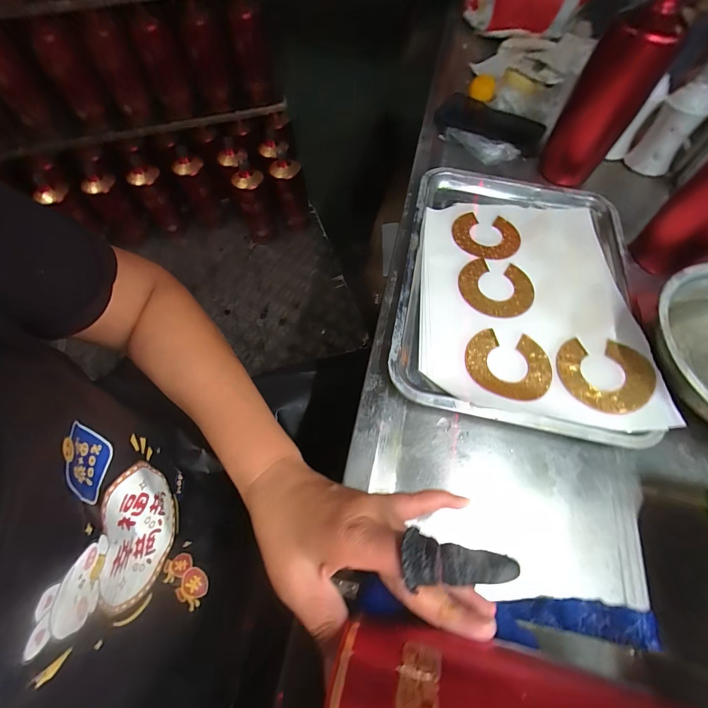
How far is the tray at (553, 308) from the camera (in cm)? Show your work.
Edges: (387, 366), (684, 422)
Physical size ≈ 34.2 cm
Size in the image = √((684 − 387)² + (422 − 366)²) = 302 px
Focal length ≈ 340 px
Depth = focal length × physical size / size in the image = 340 × 34.2 / 302 = 38.5 cm
